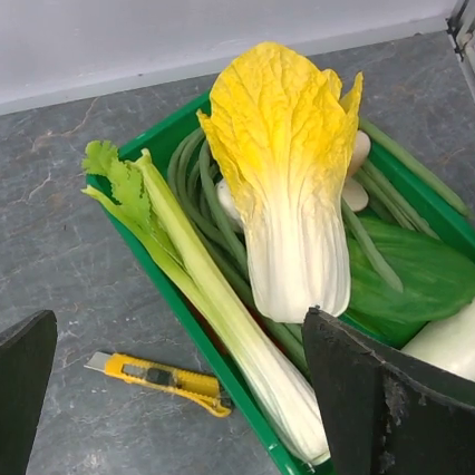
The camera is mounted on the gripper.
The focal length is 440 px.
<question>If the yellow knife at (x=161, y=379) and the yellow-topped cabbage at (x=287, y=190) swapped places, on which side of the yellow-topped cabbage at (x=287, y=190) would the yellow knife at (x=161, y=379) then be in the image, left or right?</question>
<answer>Right.</answer>
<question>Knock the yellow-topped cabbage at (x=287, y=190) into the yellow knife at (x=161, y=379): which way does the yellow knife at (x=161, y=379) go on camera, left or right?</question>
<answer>Left.</answer>
